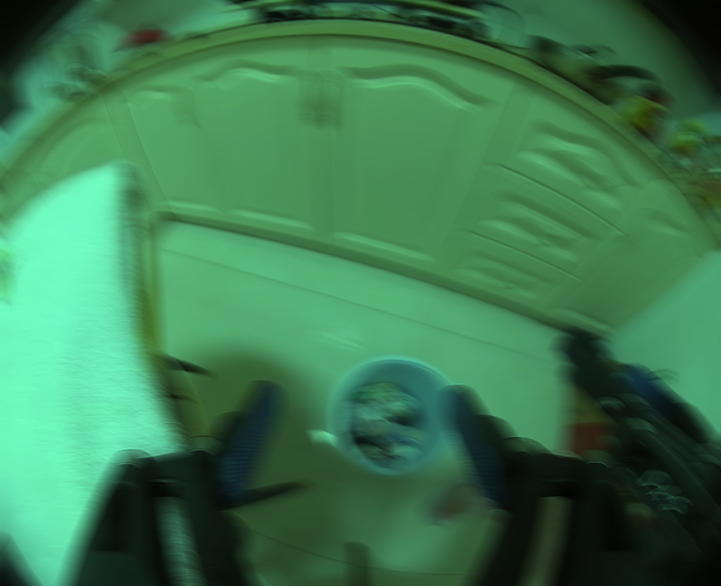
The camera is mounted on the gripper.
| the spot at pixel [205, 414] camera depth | 0.711 metres |
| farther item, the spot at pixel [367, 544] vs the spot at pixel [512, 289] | The spot at pixel [512, 289] |
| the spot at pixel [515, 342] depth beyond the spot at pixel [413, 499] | 0.245 metres |
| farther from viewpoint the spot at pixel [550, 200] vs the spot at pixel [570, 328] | The spot at pixel [570, 328] |
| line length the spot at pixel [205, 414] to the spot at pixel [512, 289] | 1.035 metres |
